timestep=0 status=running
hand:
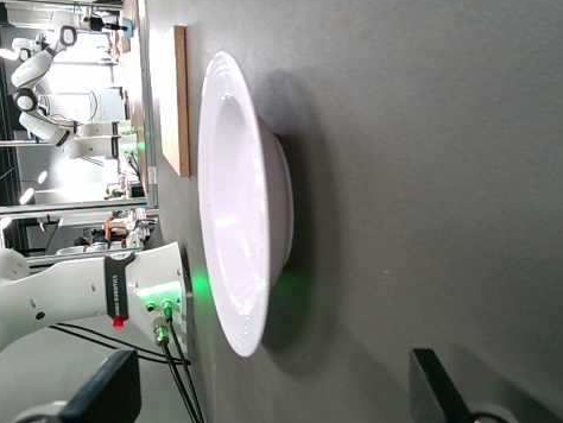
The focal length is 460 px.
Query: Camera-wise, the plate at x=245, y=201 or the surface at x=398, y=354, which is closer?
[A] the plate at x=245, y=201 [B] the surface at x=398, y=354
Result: B
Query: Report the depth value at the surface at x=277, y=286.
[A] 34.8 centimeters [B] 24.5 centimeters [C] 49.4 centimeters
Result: A
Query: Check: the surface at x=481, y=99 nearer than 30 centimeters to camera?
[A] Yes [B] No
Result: A
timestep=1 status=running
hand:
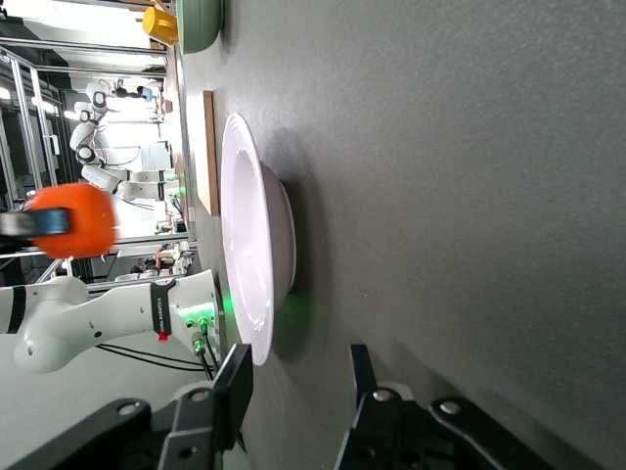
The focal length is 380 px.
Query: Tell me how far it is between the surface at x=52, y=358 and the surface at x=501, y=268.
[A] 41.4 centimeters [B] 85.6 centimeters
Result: B
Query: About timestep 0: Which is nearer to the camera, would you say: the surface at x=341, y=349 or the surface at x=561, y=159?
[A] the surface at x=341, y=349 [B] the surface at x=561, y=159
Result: B
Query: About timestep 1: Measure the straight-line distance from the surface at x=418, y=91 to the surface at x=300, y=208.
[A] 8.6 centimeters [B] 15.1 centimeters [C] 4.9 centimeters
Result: B
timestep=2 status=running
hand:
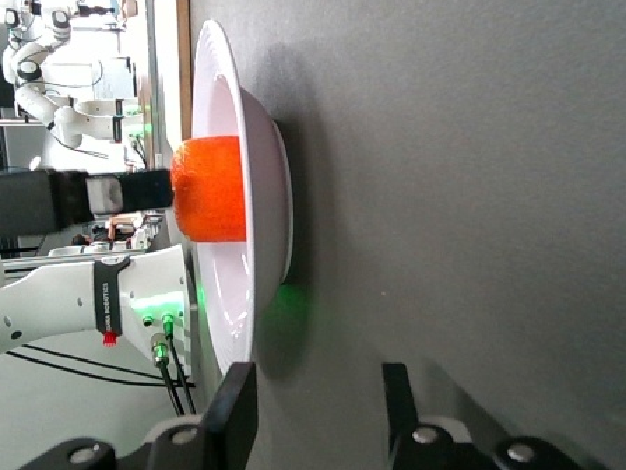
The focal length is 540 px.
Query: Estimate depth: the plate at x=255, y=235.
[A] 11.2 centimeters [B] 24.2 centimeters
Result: B
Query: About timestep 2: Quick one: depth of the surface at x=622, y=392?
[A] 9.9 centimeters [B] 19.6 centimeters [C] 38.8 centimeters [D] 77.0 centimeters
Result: A
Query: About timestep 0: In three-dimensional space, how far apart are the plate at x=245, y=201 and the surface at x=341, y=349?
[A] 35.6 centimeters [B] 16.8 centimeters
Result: B
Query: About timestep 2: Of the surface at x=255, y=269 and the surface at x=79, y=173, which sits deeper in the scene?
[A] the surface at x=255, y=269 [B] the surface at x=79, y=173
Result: B
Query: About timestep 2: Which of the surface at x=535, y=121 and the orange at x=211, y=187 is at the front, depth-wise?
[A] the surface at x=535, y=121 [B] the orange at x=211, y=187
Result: A
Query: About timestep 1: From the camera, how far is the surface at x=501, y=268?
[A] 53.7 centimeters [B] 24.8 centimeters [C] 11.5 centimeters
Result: C
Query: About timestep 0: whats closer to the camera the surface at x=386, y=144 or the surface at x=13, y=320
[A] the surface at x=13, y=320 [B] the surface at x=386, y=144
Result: B
